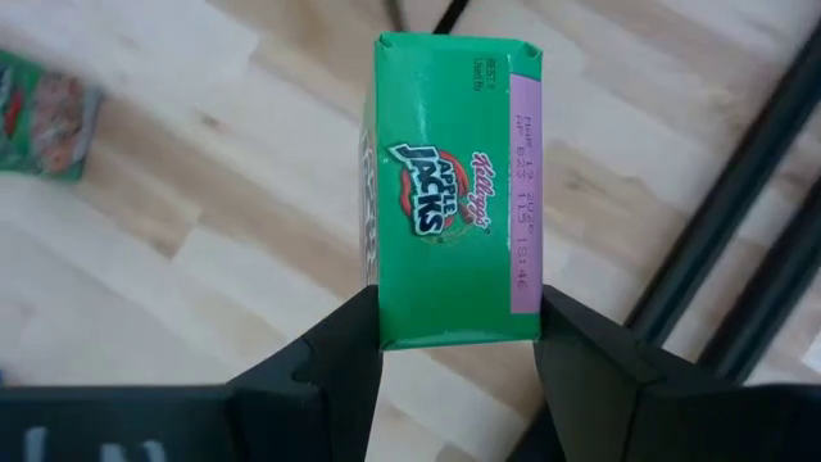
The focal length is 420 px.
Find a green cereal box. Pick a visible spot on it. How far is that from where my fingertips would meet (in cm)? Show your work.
Where the fingertips would meet: pixel (456, 305), depth ≈ 10.9 cm
Green cereal box: pixel (452, 123), depth ≈ 8.9 cm
Ahead = object depth - fingertip depth = 8.9 - 10.9 = -2.0 cm
Right of the fingertips ≈ -0.3 cm
Down from the fingertips ≈ -4.2 cm
Distance = √(ahead² + right² + down²) = √((-2.0)² + (-0.3)² + (-4.2)²) = 4.7 cm
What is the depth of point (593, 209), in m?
0.28
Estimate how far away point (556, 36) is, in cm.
28.4
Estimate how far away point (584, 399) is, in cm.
7.4
